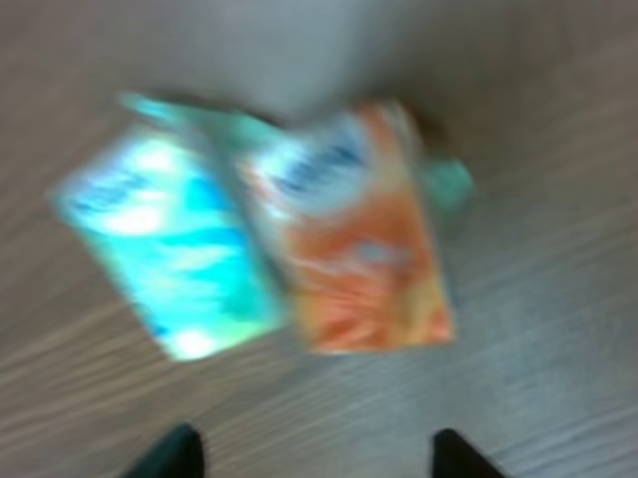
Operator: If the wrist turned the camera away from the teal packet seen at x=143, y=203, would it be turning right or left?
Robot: right
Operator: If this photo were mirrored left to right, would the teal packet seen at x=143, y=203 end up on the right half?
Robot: yes
